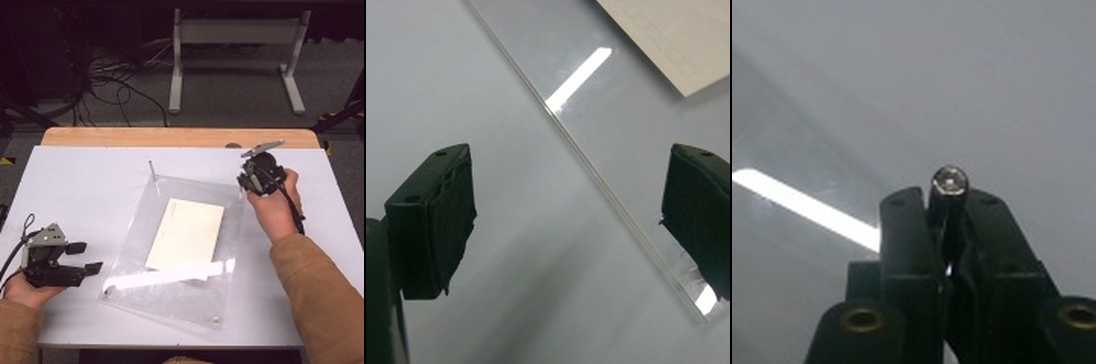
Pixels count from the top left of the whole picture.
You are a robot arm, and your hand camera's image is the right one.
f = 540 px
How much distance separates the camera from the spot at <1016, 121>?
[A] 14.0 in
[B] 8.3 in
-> [B]
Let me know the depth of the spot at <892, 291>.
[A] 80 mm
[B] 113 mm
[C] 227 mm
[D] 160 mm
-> [A]
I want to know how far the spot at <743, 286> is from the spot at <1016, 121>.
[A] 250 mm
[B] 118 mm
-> [B]
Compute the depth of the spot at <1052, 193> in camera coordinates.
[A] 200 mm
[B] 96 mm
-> [A]
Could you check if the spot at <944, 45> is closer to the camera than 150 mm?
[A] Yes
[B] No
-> [B]
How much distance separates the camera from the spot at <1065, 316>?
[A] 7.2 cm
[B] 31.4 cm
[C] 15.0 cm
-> [A]
